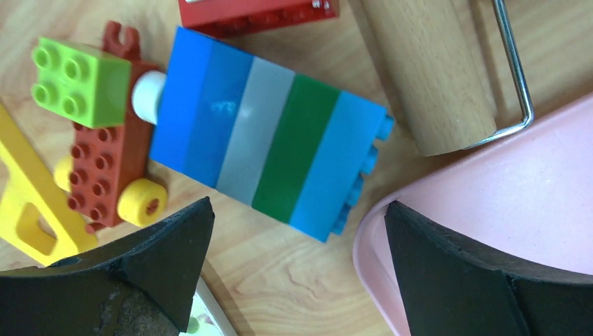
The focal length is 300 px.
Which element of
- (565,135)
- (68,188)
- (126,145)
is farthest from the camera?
(68,188)

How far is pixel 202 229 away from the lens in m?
0.133

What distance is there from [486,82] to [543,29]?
27 millimetres

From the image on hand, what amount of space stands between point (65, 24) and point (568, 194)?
0.282 metres

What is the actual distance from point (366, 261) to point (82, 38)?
21.3 cm

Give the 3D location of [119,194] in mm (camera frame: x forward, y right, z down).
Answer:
(169, -103, 14)

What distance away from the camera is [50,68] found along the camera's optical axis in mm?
132

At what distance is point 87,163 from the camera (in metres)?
0.165

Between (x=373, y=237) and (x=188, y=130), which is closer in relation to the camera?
(x=188, y=130)

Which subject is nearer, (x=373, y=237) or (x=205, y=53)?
(x=205, y=53)

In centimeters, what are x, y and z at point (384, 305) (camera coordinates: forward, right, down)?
(16.6, 4.5, 7.4)

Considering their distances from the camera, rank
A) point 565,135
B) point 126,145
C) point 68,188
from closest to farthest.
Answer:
1. point 565,135
2. point 126,145
3. point 68,188

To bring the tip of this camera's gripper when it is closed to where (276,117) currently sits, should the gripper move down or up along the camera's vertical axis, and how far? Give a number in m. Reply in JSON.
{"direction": "up", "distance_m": 0.039}

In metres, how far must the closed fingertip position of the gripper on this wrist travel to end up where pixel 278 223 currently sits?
0.031

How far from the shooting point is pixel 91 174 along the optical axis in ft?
0.547

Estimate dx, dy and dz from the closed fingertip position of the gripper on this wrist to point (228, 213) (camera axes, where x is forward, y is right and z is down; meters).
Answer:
(0.033, -0.043, 0.008)

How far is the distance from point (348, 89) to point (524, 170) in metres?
0.087

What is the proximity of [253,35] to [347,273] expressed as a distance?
13.7 cm

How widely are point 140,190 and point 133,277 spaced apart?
0.106 metres

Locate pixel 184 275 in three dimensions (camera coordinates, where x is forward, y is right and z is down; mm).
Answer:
(113, -44, 39)

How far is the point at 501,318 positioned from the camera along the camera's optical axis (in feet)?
0.214

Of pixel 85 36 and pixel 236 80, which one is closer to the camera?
pixel 236 80

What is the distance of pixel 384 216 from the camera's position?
0.152 metres

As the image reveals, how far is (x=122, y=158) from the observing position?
0.161m

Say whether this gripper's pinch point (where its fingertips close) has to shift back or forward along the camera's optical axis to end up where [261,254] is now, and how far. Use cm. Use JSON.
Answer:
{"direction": "forward", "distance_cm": 3.3}

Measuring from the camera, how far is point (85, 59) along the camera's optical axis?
0.129m

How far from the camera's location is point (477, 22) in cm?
12.5
